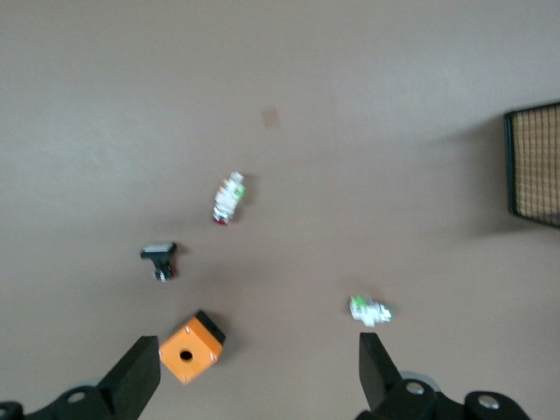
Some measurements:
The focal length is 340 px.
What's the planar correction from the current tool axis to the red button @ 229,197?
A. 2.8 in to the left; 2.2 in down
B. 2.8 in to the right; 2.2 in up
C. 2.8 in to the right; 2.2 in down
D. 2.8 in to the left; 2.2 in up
D. 2.8 in to the left; 2.2 in up
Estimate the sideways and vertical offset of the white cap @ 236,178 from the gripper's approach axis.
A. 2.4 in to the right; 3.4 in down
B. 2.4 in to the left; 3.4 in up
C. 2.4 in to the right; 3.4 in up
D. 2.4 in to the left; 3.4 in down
B. 2.4 in to the left; 3.4 in up
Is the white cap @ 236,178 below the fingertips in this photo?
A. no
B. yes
A. no
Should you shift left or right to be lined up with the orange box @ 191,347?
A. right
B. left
B. left
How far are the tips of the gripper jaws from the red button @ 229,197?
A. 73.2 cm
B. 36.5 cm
B. 36.5 cm
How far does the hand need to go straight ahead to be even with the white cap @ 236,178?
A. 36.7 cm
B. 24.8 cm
A. 36.7 cm
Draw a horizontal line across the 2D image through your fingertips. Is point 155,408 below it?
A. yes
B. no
A. yes
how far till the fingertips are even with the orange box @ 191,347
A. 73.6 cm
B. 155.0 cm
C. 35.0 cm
C. 35.0 cm
